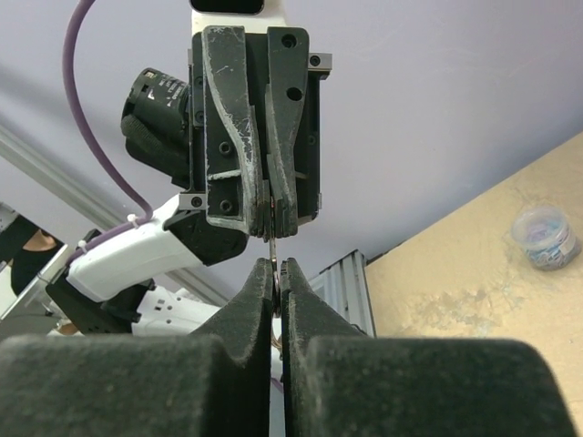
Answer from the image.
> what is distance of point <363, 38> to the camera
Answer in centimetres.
56.7 cm.
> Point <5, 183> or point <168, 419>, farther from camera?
Point <5, 183>.
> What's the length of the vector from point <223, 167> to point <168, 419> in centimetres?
17.8 cm.
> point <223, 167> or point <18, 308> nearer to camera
Point <223, 167>.
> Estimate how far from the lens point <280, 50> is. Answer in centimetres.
19.7 cm.
